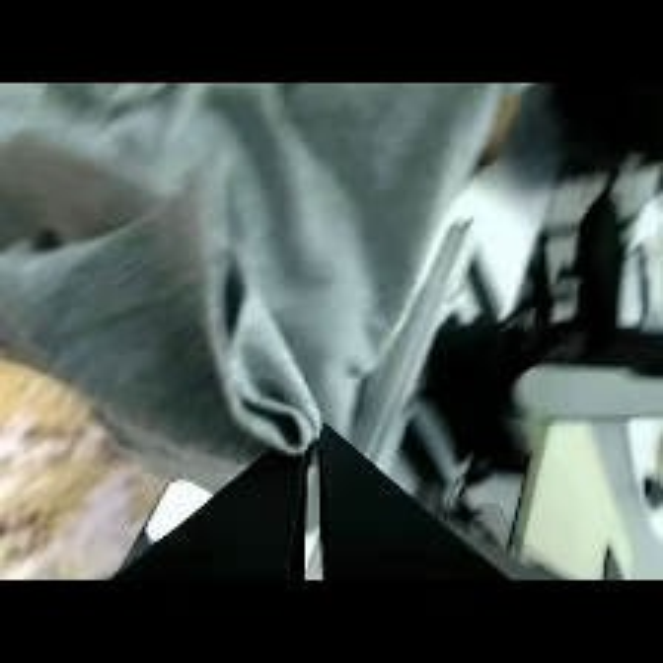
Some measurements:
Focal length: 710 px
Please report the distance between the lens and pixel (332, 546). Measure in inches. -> about 5.2 inches
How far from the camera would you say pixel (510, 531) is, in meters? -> about 0.847 meters
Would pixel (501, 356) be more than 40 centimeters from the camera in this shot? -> yep
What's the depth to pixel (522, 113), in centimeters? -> about 91.3 centimeters
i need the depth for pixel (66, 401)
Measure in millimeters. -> about 366 millimeters
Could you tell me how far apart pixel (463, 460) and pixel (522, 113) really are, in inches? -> about 18.3 inches
